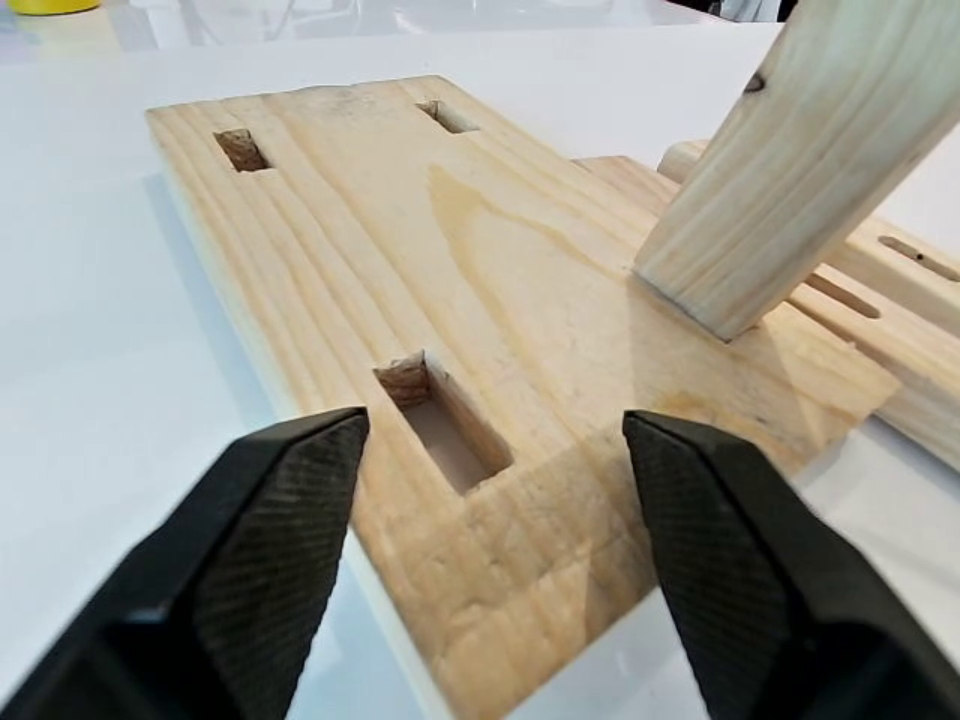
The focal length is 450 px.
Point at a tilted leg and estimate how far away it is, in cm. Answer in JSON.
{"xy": [810, 135], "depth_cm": 10.7}
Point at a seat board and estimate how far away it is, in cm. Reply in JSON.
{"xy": [449, 255], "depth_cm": 14.0}
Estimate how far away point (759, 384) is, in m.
0.120
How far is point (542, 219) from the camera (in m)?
0.157
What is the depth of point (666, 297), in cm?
13.8
